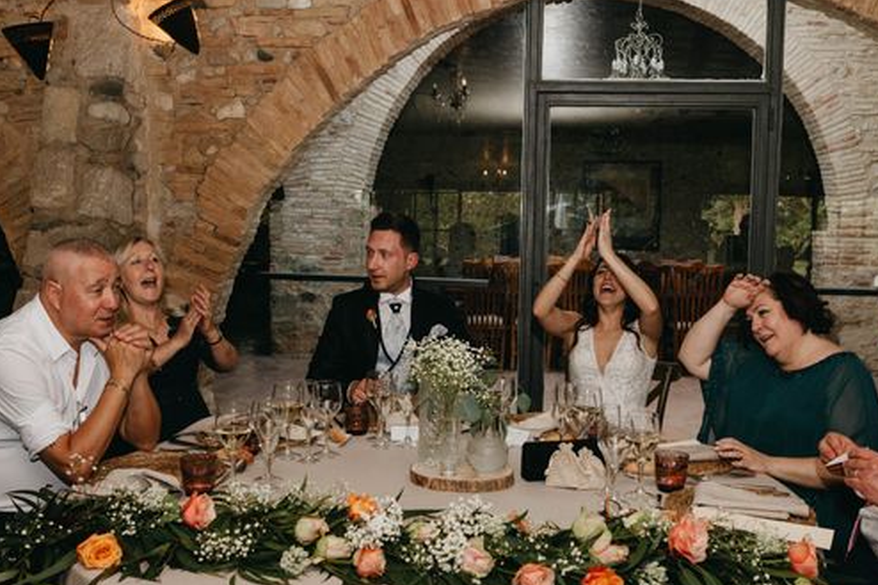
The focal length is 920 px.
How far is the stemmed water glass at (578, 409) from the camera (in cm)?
267.6
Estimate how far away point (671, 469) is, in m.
2.20
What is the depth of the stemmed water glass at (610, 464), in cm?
214.3
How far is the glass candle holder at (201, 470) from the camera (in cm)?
213.9
